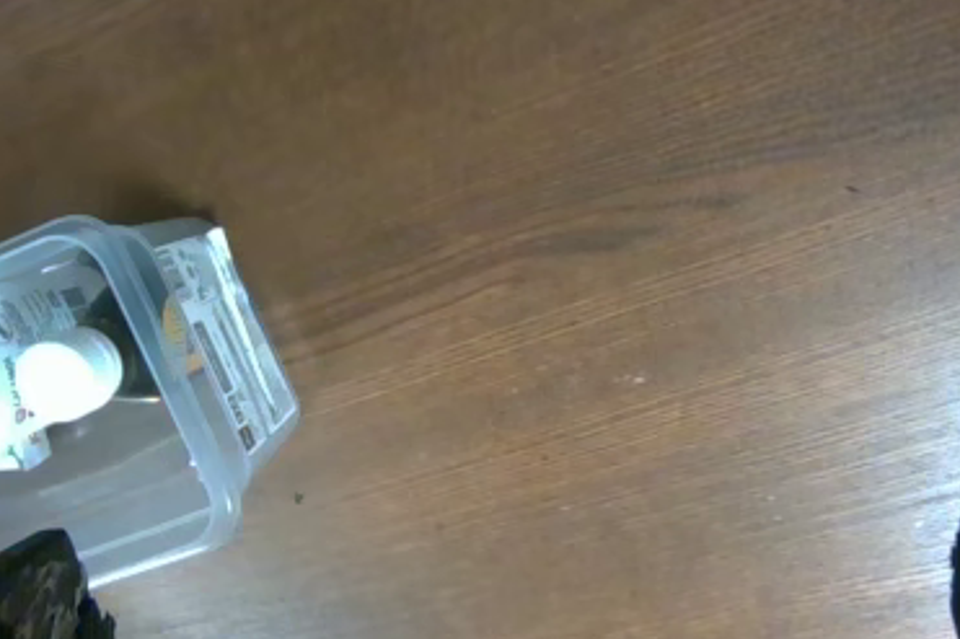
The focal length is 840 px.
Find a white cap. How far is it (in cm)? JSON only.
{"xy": [68, 371], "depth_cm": 28.6}
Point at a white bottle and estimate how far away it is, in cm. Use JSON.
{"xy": [1, 373], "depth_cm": 31.4}
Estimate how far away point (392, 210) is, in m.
0.377
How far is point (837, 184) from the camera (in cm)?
34.3
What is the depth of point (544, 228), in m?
0.366
